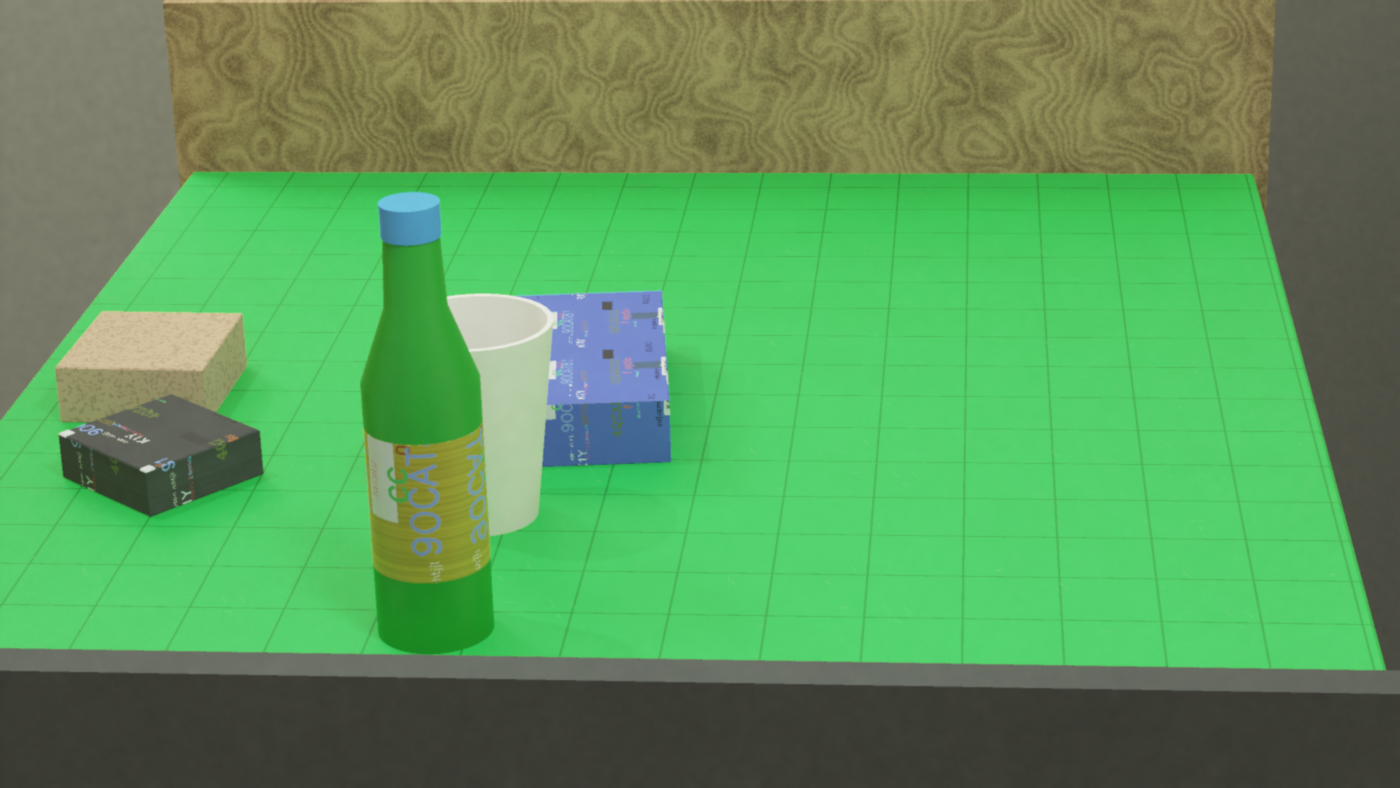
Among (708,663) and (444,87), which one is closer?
(708,663)

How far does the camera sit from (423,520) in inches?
59.58

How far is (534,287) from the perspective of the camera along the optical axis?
6.704ft

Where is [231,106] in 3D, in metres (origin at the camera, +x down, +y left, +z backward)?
(-0.215, 0.351, -2.278)

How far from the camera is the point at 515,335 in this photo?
5.566 feet

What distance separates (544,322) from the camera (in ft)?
5.49

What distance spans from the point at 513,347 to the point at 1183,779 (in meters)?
0.54

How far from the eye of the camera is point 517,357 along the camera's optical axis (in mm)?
1629

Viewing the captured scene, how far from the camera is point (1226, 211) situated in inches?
84.76

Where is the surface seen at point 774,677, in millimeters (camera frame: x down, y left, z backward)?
(112, -30, -1205)

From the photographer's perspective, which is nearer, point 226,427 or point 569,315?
point 226,427

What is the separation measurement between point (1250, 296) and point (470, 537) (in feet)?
2.23

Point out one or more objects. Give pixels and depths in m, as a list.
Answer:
- bottle (424, 448): 1.499 m

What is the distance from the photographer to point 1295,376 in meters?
1.86

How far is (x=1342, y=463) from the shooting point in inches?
151.81

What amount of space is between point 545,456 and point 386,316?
0.918ft

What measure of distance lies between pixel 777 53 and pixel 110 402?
0.62 meters

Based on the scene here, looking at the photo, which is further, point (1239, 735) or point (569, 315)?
point (569, 315)
